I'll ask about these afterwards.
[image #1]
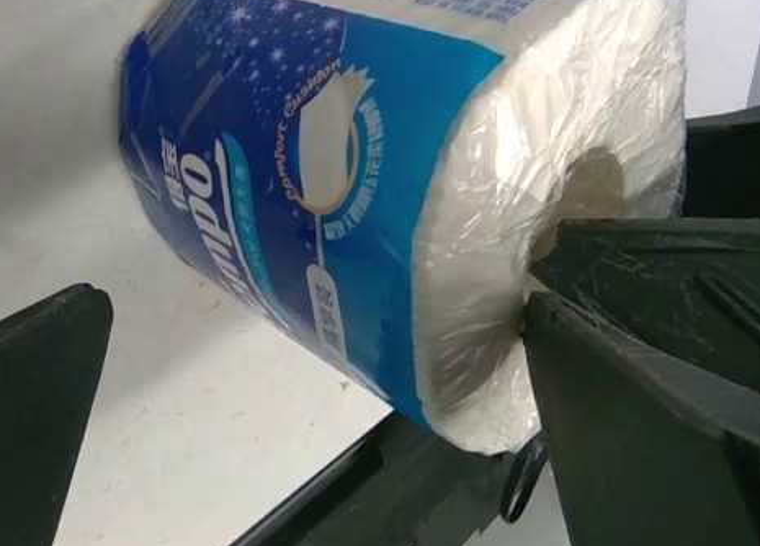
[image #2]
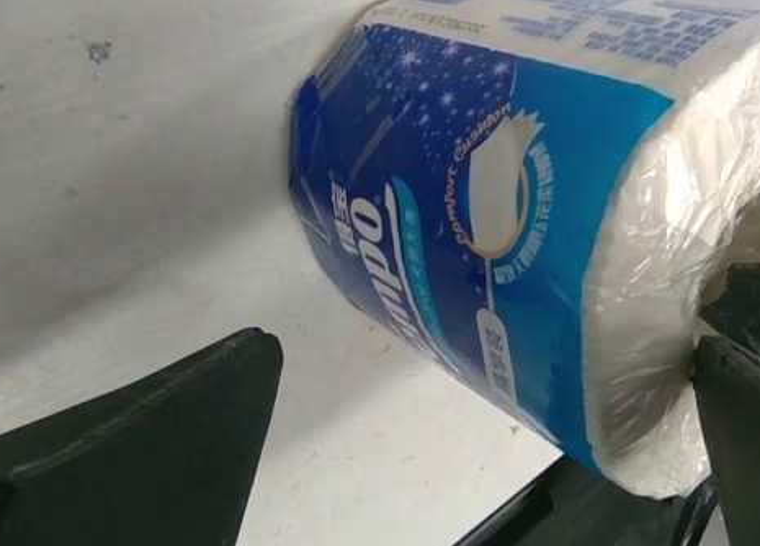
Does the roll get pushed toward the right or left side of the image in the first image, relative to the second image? Left
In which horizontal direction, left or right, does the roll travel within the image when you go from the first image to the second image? Right
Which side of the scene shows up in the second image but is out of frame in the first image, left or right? Left
